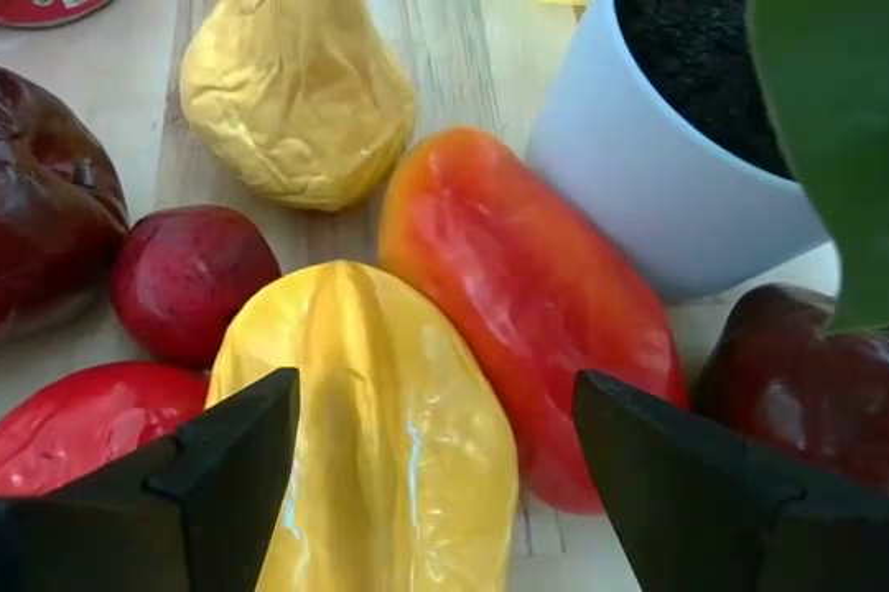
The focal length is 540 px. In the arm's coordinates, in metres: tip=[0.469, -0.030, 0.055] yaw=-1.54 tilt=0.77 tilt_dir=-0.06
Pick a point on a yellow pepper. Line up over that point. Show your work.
Yellow pepper: pixel (361, 430)
Spot straight below the gripper: (430, 401)
Offset right in the picture ≈ -0.015 m
Offset up in the picture ≈ -0.009 m
Picture right, in the arm's axes = (cos(yaw), sin(yaw)) = (cos(-1.54), sin(-1.54)) = (0.031, -1.000)
Picture up, in the arm's axes = (-sin(yaw), cos(yaw)) = (1.000, 0.031)
Move = offset right × picture right + offset up × picture up = -0.015 × (0.031, -1.000) + (-0.009) × (1.000, 0.031) = (-0.009, 0.015) m
Goal = tip + move = (0.469, -0.030) + (-0.009, 0.015) = (0.460, -0.015) m
Distance to move = √((-0.009)² + 0.015²) = 0.017 m
Lined up before the move (within 0.02 m)? 0.017 < 0.02, so yes
